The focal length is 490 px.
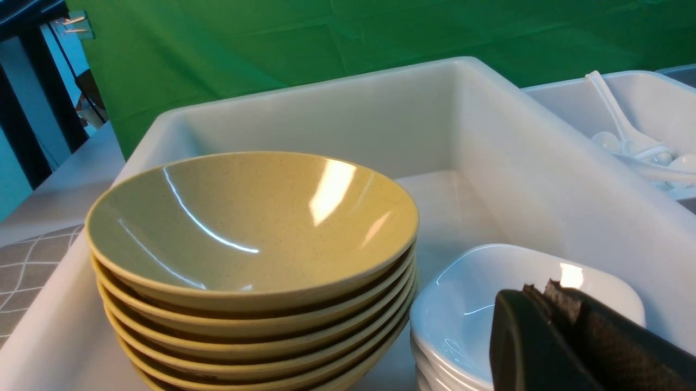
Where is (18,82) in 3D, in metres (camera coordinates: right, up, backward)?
(-0.692, 0.249, -1.027)

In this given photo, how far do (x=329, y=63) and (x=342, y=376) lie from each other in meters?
0.422

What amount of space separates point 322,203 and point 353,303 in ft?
0.532

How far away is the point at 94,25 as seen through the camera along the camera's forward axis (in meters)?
0.554

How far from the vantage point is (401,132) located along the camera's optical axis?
61.2cm

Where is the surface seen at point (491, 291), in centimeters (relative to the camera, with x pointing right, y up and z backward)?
(9.3, -5.9, -32.4)

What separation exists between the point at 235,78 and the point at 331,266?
0.324 meters

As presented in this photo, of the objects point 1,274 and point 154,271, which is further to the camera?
point 1,274

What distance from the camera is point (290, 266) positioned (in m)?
0.393

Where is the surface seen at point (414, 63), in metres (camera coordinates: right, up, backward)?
(0.080, 0.172, -0.614)

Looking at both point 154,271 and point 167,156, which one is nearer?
point 154,271

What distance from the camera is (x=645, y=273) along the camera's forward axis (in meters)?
0.307

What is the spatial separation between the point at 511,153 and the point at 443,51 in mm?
200

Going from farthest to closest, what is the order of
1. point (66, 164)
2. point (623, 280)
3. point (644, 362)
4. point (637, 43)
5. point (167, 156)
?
point (66, 164), point (637, 43), point (167, 156), point (623, 280), point (644, 362)

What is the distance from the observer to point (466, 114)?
580 mm

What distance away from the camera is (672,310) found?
0.285m

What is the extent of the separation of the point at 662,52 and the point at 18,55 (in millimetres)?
1180

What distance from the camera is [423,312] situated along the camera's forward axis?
11.55 inches

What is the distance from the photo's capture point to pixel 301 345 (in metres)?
0.262

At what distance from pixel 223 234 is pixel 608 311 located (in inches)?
13.36

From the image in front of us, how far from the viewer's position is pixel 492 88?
504mm

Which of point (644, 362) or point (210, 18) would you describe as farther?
point (210, 18)

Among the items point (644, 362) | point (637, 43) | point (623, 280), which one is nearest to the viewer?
point (644, 362)
